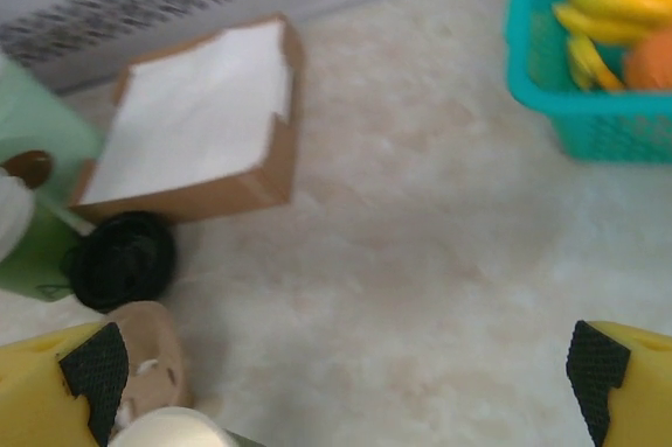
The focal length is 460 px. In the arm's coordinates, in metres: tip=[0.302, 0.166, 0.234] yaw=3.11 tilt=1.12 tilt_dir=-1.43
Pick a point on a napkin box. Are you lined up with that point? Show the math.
Napkin box: at (200, 120)
Where the gripper would land if lowered vertically: below the image
Gap right in the image ≈ -0.213 m
Gap up in the image ≈ 0.282 m
Image right, in the arm's axes = (cos(yaw), sin(yaw)) = (cos(3.11), sin(3.11)) = (-1.000, 0.032)
Image up, in the arm's axes = (-sin(yaw), cos(yaw)) = (-0.032, -1.000)
Move = gap right × image right + gap up × image up = -0.213 × (-1.000, 0.032) + 0.282 × (-0.032, -1.000) = (0.204, -0.289) m
Target = tip + move = (0.302, 0.166) + (0.204, -0.289) = (0.506, -0.123) m
Length of the move = √(0.204² + (-0.289)²) = 0.354 m
Lined up (within 0.02 m)? 0.354 ≥ 0.02, so no
